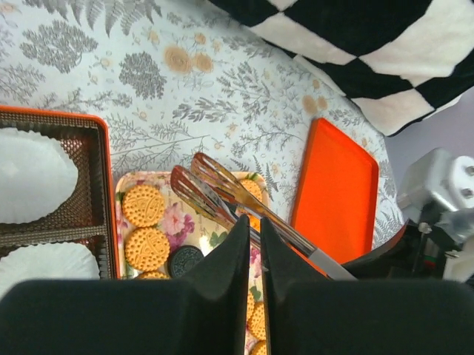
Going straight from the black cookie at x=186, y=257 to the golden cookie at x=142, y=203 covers 8.0 cm.
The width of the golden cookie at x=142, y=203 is 4.5 cm.
